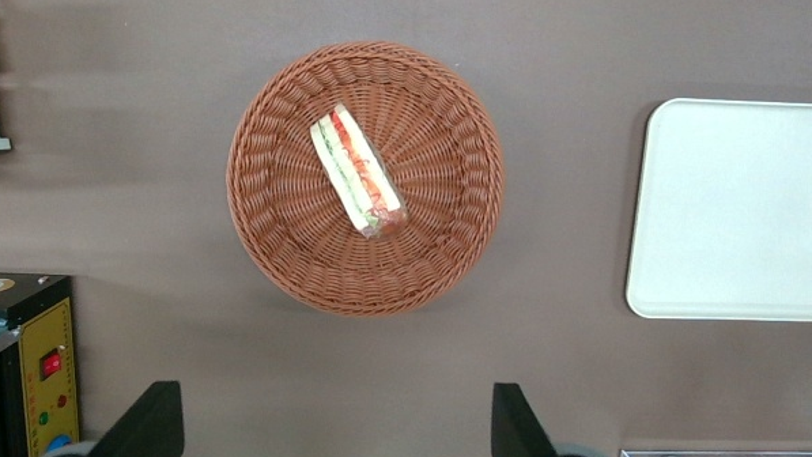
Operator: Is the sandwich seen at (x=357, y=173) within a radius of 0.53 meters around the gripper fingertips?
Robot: Yes
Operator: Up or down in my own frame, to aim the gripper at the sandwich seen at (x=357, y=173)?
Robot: Go up.
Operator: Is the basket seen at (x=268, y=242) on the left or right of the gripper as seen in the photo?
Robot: Hmm, left.
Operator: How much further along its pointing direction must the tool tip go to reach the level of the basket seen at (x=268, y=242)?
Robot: It's 422 millimeters.
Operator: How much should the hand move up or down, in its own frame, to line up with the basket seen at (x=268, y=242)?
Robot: You'd move 41 millimeters down.
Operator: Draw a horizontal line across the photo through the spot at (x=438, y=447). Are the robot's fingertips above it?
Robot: Yes.
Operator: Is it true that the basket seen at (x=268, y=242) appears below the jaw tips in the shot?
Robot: No.
